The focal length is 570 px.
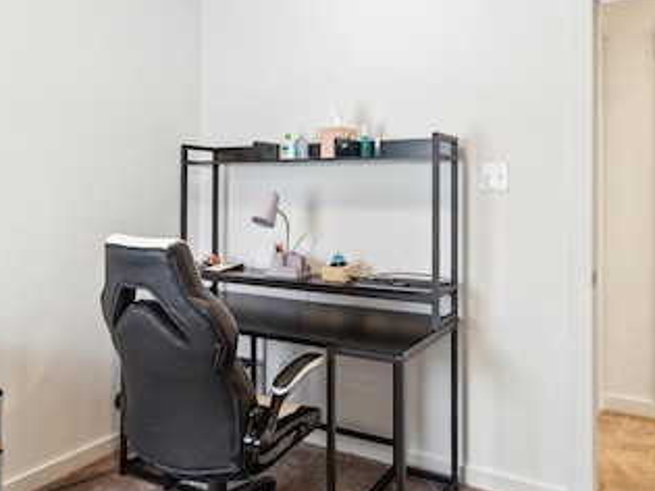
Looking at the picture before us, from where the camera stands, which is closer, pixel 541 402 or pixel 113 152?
pixel 541 402

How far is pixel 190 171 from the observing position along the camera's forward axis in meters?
3.17

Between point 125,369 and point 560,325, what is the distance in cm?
161

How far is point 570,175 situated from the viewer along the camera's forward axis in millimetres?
2142

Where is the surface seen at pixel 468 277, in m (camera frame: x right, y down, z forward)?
(0.62, 0.13, 2.42)

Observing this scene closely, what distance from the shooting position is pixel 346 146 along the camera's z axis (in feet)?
7.88

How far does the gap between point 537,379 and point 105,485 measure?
189 cm

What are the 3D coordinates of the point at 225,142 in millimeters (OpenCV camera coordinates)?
(-547, -575, 3143)

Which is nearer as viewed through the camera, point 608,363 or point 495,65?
point 495,65

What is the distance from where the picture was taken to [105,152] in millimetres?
2745

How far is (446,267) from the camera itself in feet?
8.15

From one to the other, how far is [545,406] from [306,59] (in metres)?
1.96

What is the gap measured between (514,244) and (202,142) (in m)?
1.84

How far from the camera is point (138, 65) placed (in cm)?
286

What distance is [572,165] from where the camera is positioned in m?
2.13

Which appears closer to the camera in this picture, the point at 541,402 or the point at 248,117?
the point at 541,402

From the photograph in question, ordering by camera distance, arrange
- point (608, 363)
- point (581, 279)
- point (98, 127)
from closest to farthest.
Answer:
1. point (581, 279)
2. point (98, 127)
3. point (608, 363)

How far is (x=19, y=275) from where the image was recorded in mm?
2456

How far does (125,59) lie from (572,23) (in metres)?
2.06

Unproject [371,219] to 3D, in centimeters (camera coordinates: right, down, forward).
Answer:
(22, -13, 268)

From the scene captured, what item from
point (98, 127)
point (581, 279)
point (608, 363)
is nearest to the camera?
point (581, 279)

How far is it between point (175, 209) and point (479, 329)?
174cm

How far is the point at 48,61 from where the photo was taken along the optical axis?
8.15 ft
